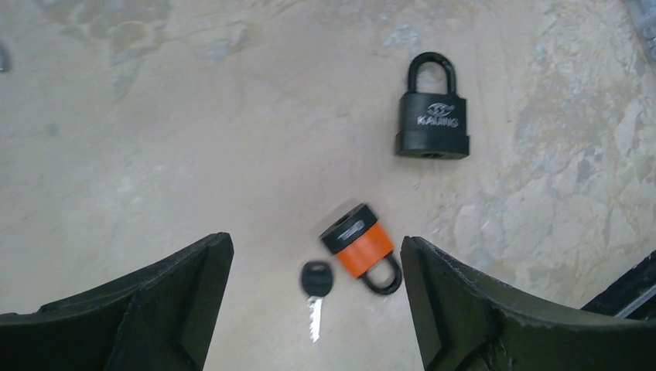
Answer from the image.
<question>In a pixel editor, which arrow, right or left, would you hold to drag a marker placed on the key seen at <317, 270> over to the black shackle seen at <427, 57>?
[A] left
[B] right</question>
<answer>[B] right</answer>
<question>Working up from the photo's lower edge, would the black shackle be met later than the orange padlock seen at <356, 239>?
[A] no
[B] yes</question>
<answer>[B] yes</answer>
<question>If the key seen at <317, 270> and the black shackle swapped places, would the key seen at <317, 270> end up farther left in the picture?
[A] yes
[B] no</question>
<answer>[B] no</answer>
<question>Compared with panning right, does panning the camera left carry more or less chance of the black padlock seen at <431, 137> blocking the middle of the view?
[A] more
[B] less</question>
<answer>[B] less</answer>
